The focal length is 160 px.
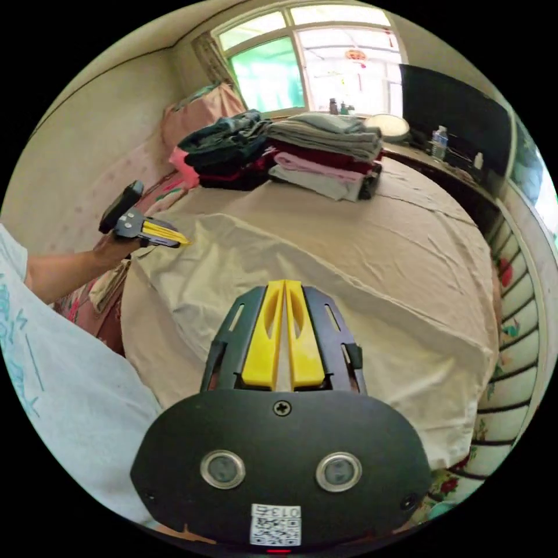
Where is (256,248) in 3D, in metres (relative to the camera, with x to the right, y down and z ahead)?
(-0.051, -0.076, 0.341)

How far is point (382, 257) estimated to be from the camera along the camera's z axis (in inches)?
12.13

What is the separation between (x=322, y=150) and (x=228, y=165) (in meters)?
0.347

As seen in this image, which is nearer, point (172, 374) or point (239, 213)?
point (172, 374)

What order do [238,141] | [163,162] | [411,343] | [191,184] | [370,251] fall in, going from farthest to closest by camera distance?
[163,162], [191,184], [238,141], [370,251], [411,343]

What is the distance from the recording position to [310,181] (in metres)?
0.455

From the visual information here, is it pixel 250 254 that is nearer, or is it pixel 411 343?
pixel 411 343

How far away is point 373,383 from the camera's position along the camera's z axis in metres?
0.196

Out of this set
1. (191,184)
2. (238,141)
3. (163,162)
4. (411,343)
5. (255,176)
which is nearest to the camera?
(411,343)

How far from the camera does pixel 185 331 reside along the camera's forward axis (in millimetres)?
284

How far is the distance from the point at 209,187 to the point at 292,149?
43.7cm

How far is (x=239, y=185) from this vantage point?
548 millimetres

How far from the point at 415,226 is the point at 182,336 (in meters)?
0.633

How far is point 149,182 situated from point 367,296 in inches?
103.60

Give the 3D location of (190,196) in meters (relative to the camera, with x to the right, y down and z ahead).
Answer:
(-0.428, -0.419, 0.650)

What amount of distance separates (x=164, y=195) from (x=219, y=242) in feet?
4.530

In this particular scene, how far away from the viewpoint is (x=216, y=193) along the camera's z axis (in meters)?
0.600

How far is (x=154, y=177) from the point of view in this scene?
4.923 feet

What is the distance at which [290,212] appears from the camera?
432 mm

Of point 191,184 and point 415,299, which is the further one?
point 191,184

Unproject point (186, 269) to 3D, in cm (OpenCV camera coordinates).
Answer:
(-23.0, -3.6, 36.5)

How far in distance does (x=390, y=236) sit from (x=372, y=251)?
8.2 cm

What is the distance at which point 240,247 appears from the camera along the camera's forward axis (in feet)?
1.177
